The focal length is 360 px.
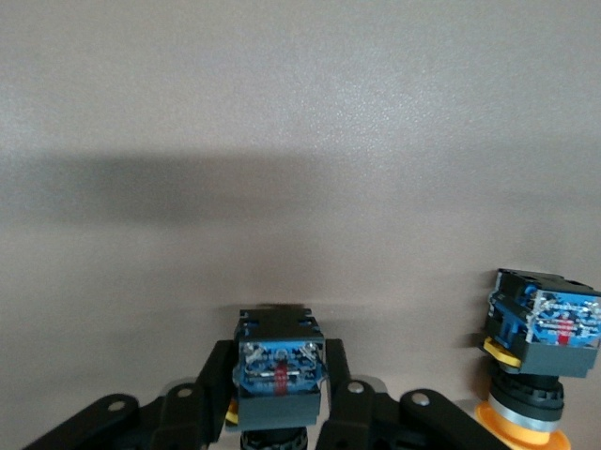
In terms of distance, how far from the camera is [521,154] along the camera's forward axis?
15.6cm

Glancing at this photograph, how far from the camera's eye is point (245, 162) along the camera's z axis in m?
0.149

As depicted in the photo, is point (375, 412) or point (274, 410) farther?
point (274, 410)

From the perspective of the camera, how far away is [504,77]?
0.149 metres

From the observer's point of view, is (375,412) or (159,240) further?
(159,240)

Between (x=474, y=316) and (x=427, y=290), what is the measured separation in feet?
0.091

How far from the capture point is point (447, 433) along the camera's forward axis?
0.303 ft

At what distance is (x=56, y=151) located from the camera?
142 millimetres

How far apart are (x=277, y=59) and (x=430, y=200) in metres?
0.086

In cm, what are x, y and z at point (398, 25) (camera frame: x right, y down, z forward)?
(3.8, -7.9, 14.2)

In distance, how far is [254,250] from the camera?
0.157 metres

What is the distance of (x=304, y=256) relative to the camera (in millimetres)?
159

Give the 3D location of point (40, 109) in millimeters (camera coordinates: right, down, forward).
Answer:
(-101, -45, 139)

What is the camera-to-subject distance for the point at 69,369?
162 mm

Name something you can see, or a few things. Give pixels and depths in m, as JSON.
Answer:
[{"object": "yellow-capped button", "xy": [528, 412], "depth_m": 0.153}]

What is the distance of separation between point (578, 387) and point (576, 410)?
0.013 metres

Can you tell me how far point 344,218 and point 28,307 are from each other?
0.141m
